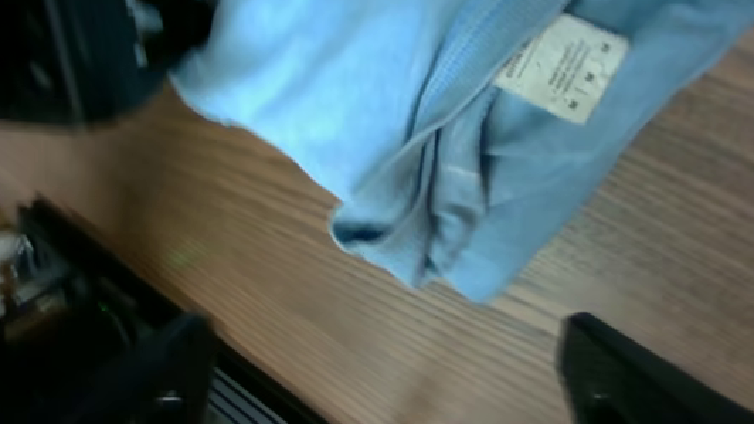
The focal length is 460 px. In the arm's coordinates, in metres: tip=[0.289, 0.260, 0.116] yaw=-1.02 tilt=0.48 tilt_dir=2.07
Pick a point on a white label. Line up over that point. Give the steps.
White label: at (557, 71)
Where the gripper would land: (493, 185)
Error right in the picture ≈ 0.016 m
Error up in the picture ≈ 0.043 m
Picture right, in the arm's axes = (cos(yaw), sin(yaw)) = (cos(-1.02), sin(-1.02)) = (0.523, -0.852)
Picture up, in the arm's axes = (-sin(yaw), cos(yaw)) = (0.852, 0.523)
Move = error right × picture right + error up × picture up = 0.016 × (0.523, -0.852) + 0.043 × (0.852, 0.523) = (0.045, 0.009) m
New position = tip + move = (0.289, 0.260) + (0.045, 0.009) = (0.334, 0.269) m
Length of the move = √(0.045² + 0.009²) = 0.046 m
Already lined up (within 0.02 m)? 0.046 ≥ 0.02, so no
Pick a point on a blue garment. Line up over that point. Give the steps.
Blue garment: at (381, 7)
Where the gripper would land: (493, 185)
Error right in the picture ≈ -0.049 m
Error up in the picture ≈ 0.057 m
Picture right, in the arm's axes = (cos(yaw), sin(yaw)) = (cos(-1.02), sin(-1.02)) = (0.523, -0.852)
Picture up, in the arm's axes = (-sin(yaw), cos(yaw)) = (0.852, 0.523)
Move = error right × picture right + error up × picture up = -0.049 × (0.523, -0.852) + 0.057 × (0.852, 0.523) = (0.023, 0.072) m
New position = tip + move = (0.289, 0.260) + (0.023, 0.072) = (0.312, 0.332) m
Length of the move = √(0.023² + 0.072²) = 0.076 m
Already lined up (within 0.02 m)? 0.076 ≥ 0.02, so no
